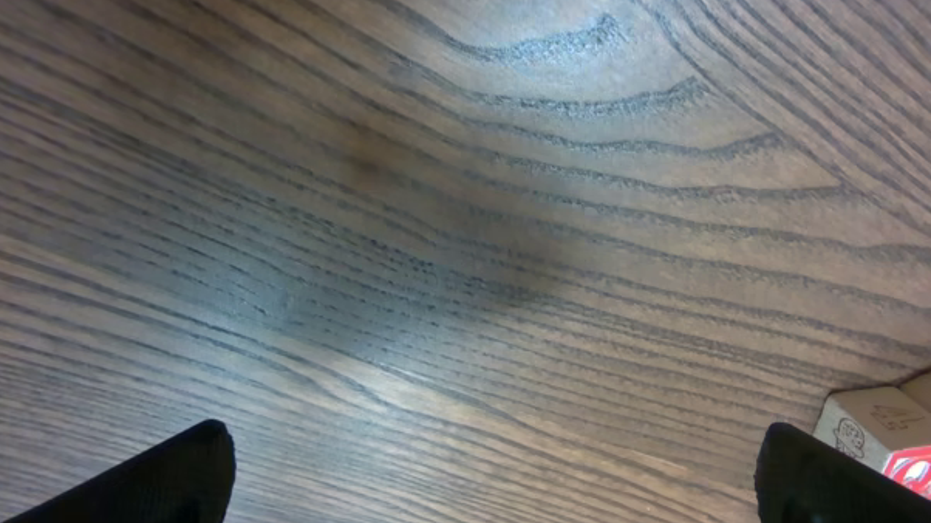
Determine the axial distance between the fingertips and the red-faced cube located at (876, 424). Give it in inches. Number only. 2.7
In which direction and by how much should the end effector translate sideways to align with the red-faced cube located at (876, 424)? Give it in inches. right by 5.7
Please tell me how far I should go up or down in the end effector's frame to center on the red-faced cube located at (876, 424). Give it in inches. down by 2.3
